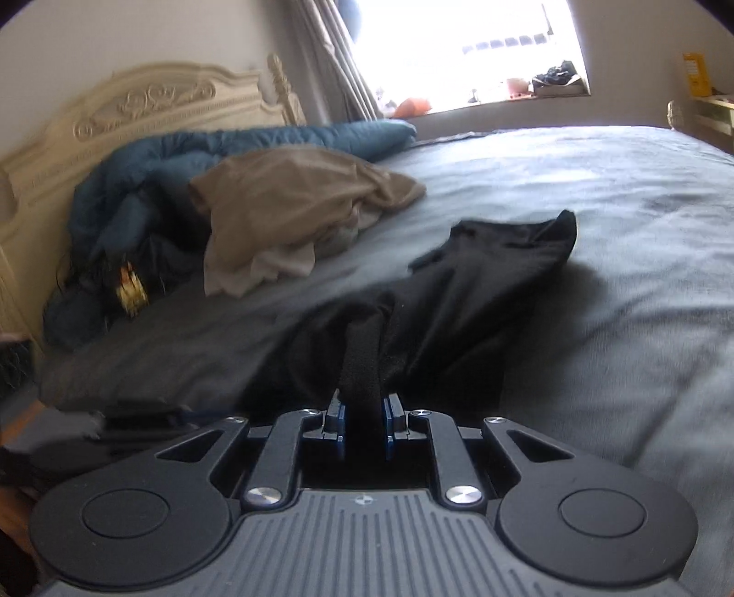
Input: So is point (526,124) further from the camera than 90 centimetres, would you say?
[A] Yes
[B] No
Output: A
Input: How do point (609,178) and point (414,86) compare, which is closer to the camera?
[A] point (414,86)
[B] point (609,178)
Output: B
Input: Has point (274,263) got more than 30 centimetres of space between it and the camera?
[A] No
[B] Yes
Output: B
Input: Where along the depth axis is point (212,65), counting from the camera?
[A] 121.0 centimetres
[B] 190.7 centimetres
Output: A
